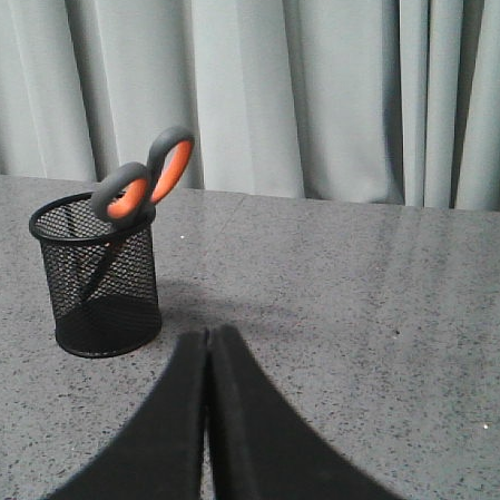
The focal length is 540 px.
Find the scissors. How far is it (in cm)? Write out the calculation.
Location: (146, 183)
Opposite edges: (99, 219), (192, 136)
Size in pixels = √((192 − 99)² + (219 − 136)²) = 125 px
Actual size ≈ 7.4 cm
Depth = focal length × actual size / size in pixels = 540 × 7.4 / 125 = 32.0 cm
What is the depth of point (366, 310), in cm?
43.4
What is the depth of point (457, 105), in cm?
59.3
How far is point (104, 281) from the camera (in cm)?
37.1
